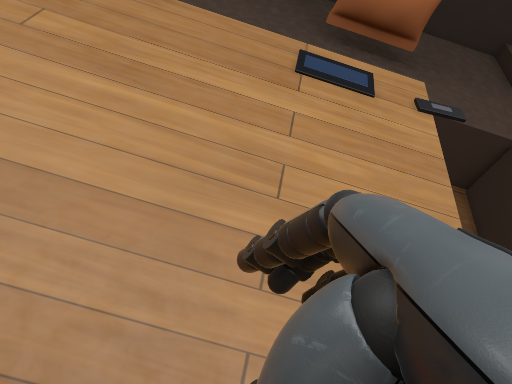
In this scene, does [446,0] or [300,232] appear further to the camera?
[446,0]

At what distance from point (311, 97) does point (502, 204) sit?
140.6cm

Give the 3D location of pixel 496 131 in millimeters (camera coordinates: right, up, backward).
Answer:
(1207, 304, -1818)

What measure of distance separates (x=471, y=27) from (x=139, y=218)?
2.693m

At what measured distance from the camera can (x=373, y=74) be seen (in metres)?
1.037

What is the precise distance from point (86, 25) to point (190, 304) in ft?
2.364

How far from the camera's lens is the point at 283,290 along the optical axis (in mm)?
210

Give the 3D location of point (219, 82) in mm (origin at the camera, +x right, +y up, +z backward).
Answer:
(-83, 250, -828)

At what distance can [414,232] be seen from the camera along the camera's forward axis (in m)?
0.088

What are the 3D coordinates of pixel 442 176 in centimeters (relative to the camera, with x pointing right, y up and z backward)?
(41.3, 3.4, -80.1)

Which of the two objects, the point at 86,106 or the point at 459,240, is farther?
the point at 86,106

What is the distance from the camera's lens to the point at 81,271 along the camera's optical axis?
0.476m

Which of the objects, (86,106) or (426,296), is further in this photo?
(86,106)

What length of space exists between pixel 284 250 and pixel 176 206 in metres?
0.437

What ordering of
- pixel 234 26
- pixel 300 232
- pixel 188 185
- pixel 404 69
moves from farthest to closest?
pixel 404 69, pixel 234 26, pixel 188 185, pixel 300 232

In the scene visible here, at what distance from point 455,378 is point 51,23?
39.19 inches

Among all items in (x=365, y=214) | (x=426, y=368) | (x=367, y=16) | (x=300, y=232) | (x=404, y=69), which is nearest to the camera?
(x=426, y=368)

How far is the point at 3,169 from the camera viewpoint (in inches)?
21.50

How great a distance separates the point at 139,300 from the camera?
47.0 cm

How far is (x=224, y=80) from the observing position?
0.838m

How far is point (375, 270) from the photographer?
0.293 ft

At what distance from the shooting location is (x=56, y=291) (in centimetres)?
45.2

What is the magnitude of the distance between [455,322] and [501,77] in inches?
110.19
